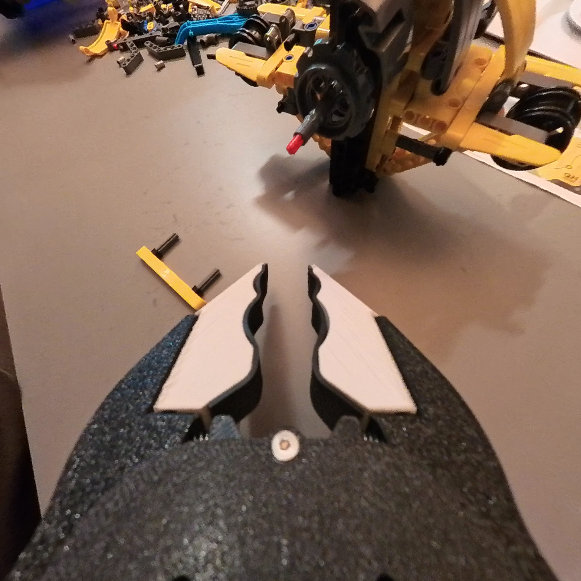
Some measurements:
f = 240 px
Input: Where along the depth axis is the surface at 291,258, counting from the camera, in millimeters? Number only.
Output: 179
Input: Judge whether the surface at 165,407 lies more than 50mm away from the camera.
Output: Yes
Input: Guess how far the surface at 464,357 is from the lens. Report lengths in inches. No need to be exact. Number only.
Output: 6
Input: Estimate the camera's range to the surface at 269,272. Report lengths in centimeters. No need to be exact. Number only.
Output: 18
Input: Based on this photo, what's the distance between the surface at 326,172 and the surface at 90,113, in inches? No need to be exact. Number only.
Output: 10
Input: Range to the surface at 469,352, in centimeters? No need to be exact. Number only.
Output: 15
